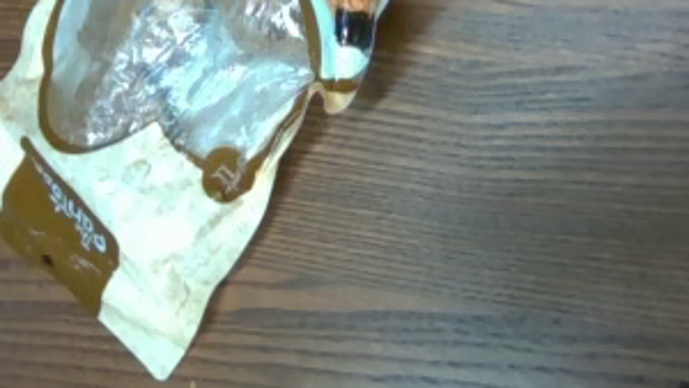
Measured from the camera, point [283, 327] is 31.5 centimetres away.
Measured from the camera, the closer of point [246, 17] and point [37, 301] is point [246, 17].
Measured from the camera, point [320, 315] is 30.8 centimetres away.
